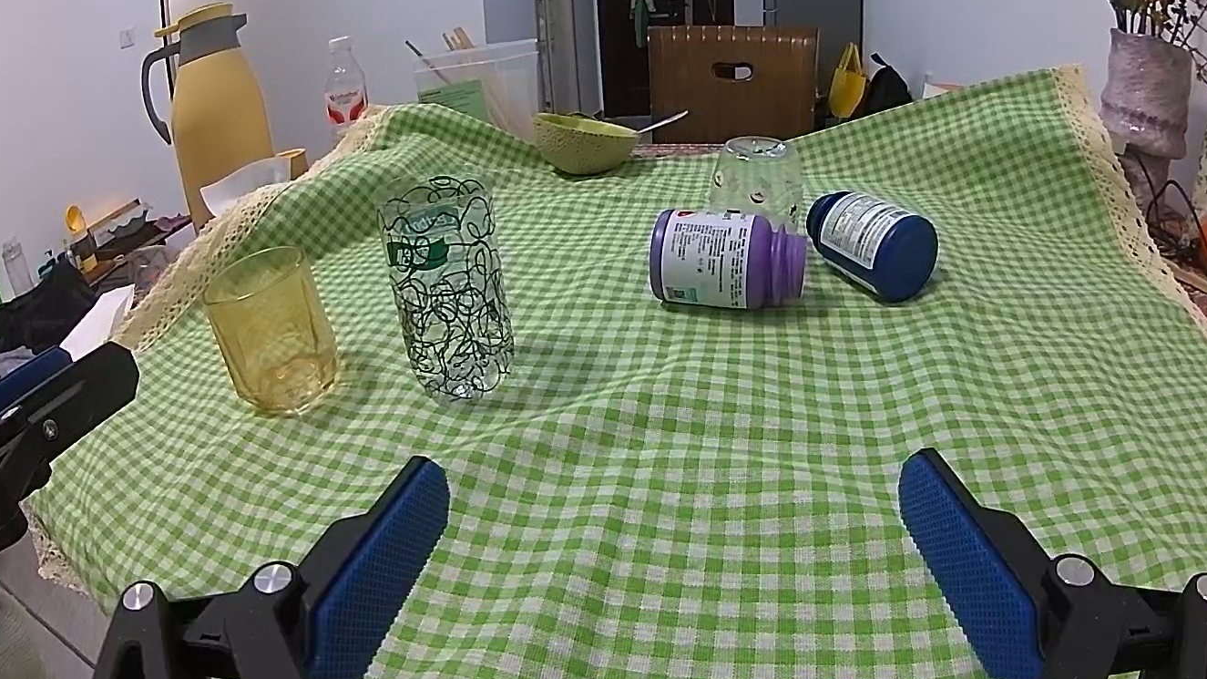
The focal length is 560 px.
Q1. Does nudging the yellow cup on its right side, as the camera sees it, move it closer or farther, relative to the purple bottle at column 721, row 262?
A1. farther

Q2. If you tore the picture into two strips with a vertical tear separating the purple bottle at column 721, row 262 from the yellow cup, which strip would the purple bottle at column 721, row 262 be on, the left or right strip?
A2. right

